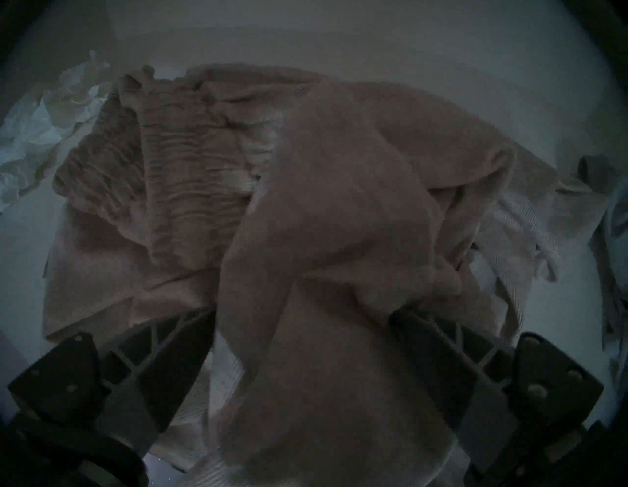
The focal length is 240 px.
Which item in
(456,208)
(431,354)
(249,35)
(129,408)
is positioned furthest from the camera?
(249,35)

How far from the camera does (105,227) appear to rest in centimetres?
12.1

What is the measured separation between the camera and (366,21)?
0.306 meters

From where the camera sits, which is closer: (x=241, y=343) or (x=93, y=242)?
(x=241, y=343)

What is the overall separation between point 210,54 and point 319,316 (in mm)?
369

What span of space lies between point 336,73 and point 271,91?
182 mm

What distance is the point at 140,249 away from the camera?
0.120 meters

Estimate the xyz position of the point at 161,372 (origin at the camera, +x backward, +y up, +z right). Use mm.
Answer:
(-64, -40, -44)

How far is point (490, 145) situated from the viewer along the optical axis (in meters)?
0.096

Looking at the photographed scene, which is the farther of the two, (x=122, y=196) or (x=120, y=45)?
(x=120, y=45)

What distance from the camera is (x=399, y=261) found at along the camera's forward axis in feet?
0.293

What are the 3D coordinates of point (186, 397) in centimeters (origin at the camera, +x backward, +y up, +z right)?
(-9.5, -7.0, -5.5)

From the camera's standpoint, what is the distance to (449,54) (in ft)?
1.023

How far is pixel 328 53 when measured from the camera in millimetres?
285

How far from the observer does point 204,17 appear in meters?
0.338

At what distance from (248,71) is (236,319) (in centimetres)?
13.5

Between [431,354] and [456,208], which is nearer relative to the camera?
[431,354]

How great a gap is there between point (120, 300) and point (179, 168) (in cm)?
7.8

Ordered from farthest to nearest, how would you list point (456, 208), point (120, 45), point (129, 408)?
point (120, 45) > point (456, 208) > point (129, 408)

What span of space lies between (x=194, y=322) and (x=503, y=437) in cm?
9.9

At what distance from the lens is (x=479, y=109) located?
239mm

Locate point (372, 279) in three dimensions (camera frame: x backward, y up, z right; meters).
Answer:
(-0.089, -0.015, 0.023)

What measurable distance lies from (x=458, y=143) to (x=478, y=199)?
1.05 inches
